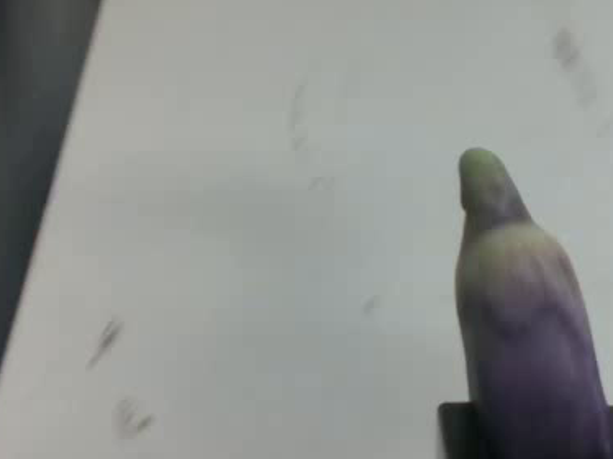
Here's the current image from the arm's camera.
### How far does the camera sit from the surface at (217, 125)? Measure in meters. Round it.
Roughly 0.43 m from the viewpoint.

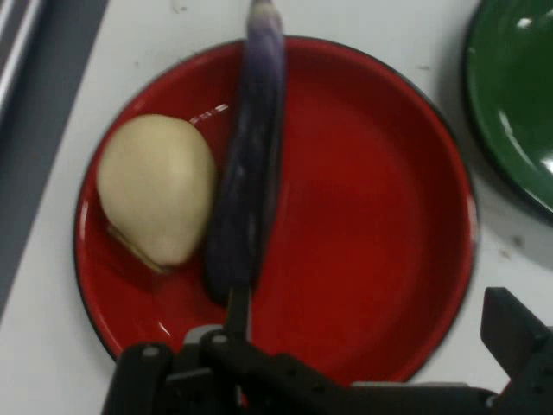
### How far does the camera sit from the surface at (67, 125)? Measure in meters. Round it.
Roughly 0.40 m from the viewpoint.

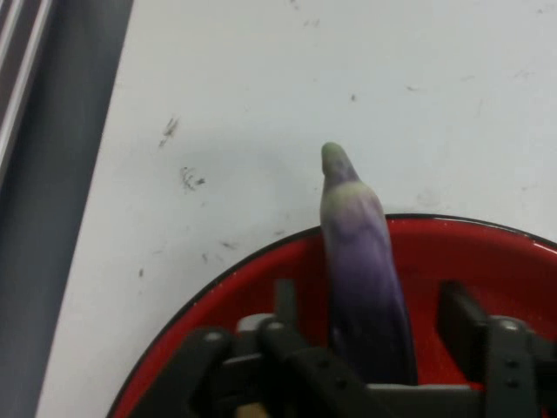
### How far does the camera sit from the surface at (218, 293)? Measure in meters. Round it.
Roughly 0.24 m from the viewpoint.

